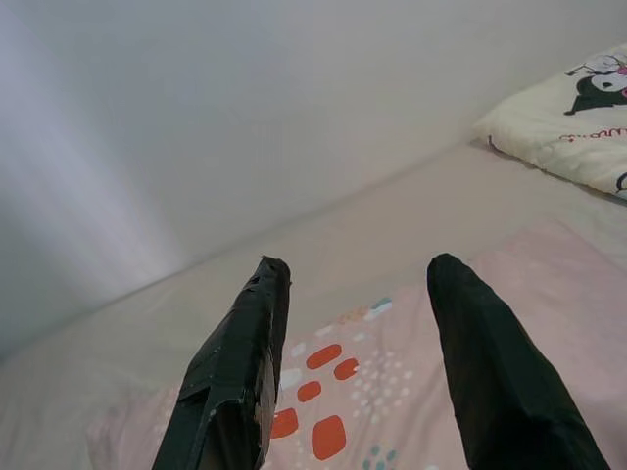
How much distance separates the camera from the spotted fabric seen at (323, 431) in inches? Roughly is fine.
13
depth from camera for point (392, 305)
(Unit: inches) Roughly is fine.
17
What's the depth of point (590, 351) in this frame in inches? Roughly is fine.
13
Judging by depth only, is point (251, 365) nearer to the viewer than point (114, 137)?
Yep.
